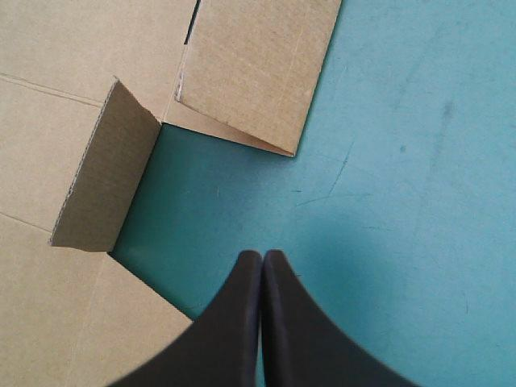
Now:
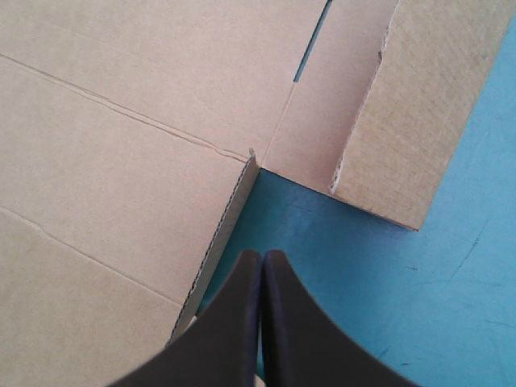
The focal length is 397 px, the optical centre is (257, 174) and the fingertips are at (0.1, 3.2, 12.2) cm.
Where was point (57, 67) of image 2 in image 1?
out of view
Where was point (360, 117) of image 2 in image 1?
[193, 35]
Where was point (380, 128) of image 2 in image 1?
[219, 48]
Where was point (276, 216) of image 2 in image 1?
[180, 163]
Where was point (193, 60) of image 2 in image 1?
[98, 38]
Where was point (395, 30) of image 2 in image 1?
out of view
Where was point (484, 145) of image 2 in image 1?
[344, 78]
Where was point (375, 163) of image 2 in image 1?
[221, 79]
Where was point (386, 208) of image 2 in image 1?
[245, 124]
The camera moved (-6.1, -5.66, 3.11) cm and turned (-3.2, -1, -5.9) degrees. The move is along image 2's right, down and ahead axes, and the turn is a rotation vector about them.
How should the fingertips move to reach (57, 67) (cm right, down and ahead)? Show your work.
In image 1: out of view, so can't triangulate
Depth by eye ≈ 29.6 cm
Right of the camera ≈ -14.7 cm
Down from the camera ≈ -7.9 cm
Offset = (right, down, depth) - fingertips = (-14.7, -7.9, 29.6) - (0.1, 3.2, 12.2) = (-14.8, -11.1, 17.4) cm
Between the fingers? no
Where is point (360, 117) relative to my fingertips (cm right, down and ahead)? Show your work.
In image 1: (193, 35)
Lens distortion: small
Corrected for the turn = (193, 35) rotated by (3.2, 1, 5.9) degrees = (215, 4)
Shift in x = 215 - 360 = -145 px
Pixels from centre = 215 - 257 = -42 px
Depth = (focal length · move right - pixels from centre · move ahead) / shift = (397 · (-6.1) - (-42) · 3.11) / (-145) = (-2421.7 - (-130.62)) / (-145) = -2291.08 / (-145) = 15.8 cm
Right of the camera = (x - centre x) · depth / focal length = (360 - 257) · 15.8 / 397 = 4.1 cm
Down from the camera = (y - centre y) · depth / focal length = (117 - 174) · 15.8 / 397 = -2.3 cm
Offset = (right, down, depth) - fingertips = (4.1, -2.3, 15.8) - (0.1, 3.2, 12.2) = (4.0, -5.5, 3.6) cm
Between the fingers? no
